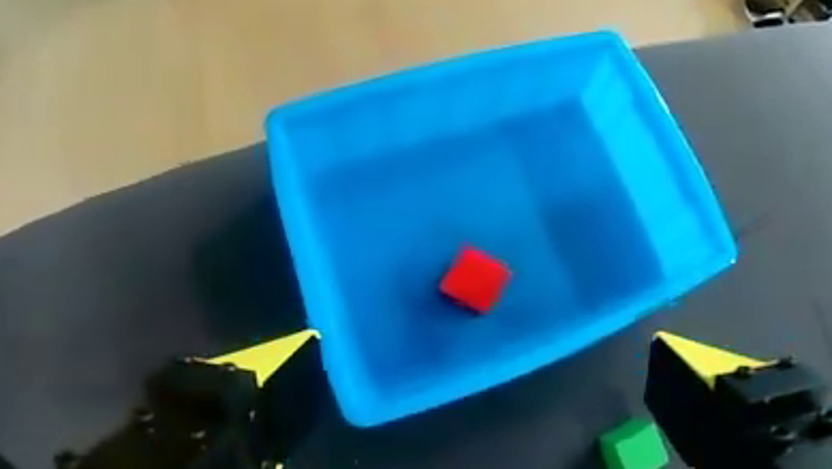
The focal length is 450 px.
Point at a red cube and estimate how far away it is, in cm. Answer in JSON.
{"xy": [475, 281], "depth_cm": 23.9}
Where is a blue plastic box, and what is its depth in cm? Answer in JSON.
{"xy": [542, 155], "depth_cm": 31.3}
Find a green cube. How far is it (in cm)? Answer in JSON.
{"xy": [632, 448], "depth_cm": 21.6}
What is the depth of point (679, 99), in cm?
35.9
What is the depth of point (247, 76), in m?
1.116
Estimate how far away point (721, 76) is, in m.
0.382
